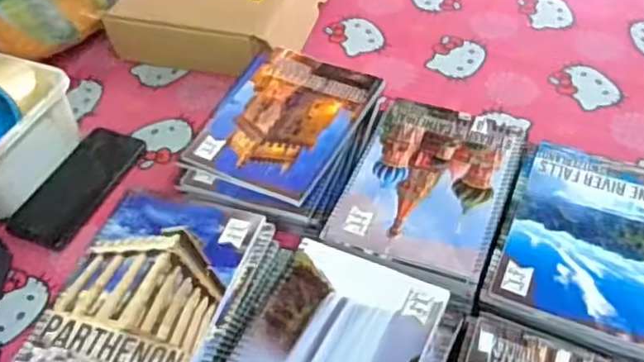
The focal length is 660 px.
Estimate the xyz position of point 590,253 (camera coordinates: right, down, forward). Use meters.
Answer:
(0.246, 0.066, 0.591)

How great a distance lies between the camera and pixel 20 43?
85.0 cm

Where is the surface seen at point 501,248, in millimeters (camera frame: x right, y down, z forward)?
(167, 63, 605)

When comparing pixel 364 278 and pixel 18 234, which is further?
pixel 18 234

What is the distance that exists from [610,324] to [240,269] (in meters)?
0.329

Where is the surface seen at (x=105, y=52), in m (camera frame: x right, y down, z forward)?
(-0.294, -0.176, 0.911)

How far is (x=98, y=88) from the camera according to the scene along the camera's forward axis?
2.916ft

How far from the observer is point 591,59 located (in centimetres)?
84.7

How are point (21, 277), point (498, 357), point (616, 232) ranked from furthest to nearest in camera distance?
point (21, 277) > point (616, 232) > point (498, 357)

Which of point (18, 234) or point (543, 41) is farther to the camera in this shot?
point (543, 41)

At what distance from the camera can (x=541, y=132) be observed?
30.31 inches

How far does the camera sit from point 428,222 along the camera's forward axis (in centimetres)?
63.1

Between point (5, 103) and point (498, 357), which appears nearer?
point (498, 357)

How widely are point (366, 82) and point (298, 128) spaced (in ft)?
0.336

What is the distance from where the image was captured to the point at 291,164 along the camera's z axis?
69.0 cm

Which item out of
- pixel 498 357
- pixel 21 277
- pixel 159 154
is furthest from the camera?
pixel 159 154

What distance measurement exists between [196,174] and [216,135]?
0.051 metres

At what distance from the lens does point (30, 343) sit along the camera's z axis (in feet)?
1.908

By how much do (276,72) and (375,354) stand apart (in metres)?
0.368

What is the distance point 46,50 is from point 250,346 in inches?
20.75

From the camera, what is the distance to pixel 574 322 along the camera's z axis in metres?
0.556

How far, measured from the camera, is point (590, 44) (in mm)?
863

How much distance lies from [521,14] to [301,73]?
357 mm
